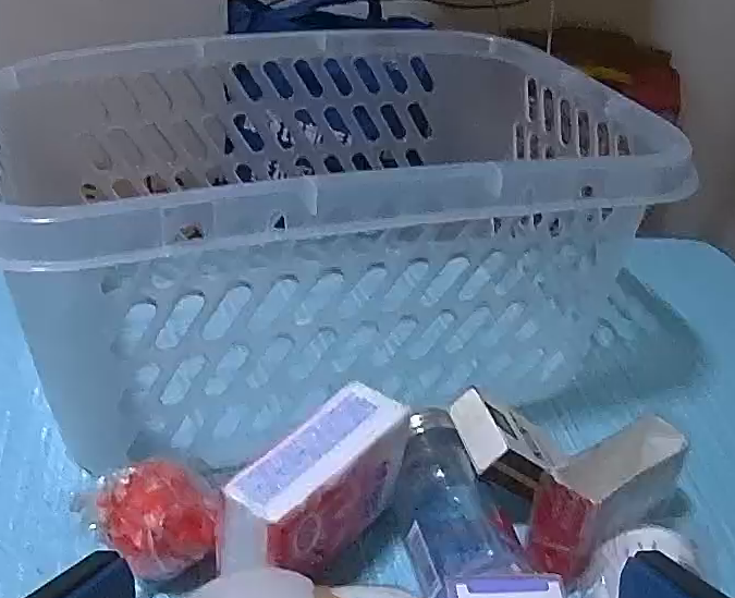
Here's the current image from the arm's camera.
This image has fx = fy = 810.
What's the depth of the basket near [310, 215] in this frame? Report lengths in centimeters. Tell me briefly.
Roughly 24.3 cm.
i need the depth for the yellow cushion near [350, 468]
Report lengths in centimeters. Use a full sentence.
I'd need a view that shows the yellow cushion, and this one doesn't.
So which is further, point [57, 410] or point [405, 94]? Tell me briefly.
Point [405, 94], it's more distant.
